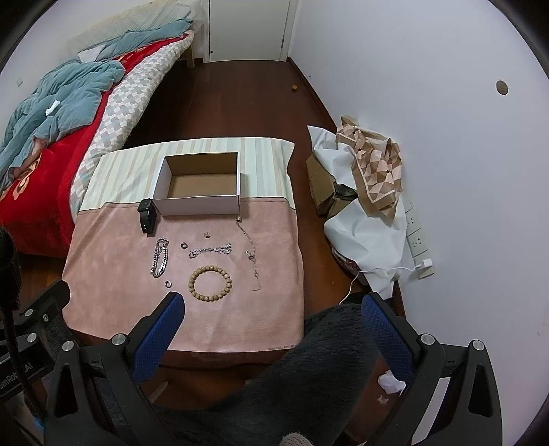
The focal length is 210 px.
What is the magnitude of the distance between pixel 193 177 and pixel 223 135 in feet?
2.804

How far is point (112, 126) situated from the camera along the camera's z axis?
1.741ft

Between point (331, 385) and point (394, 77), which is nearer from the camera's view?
point (331, 385)

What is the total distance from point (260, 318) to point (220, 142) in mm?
463

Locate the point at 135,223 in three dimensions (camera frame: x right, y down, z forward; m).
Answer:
(-0.319, -0.022, 0.416)

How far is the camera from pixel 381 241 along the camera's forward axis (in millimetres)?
756

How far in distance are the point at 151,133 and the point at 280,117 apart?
89.9 cm

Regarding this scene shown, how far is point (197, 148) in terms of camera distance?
0.527m

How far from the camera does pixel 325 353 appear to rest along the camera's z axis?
0.279m

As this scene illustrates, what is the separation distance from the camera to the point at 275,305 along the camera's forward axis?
1.262 ft

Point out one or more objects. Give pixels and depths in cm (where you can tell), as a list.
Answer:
- wall socket [417,237]: 69.1 cm
- open cardboard box [165,175]: 43.0 cm
- wooden bead bracelet [209,284]
- small table [110,261]: 36.9 cm
- black smartwatch [147,215]: 38.5 cm
- silver chain bracelet [160,258]

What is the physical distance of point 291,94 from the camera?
4.871 ft

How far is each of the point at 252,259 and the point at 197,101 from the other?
151.3cm

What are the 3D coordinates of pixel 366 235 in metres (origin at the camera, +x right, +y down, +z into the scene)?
(0.368, 0.011, 0.780)

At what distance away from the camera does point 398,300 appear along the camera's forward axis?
801mm

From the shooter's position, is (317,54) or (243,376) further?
(317,54)

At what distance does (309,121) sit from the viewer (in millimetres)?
1340

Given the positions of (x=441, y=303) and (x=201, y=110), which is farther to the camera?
(x=201, y=110)
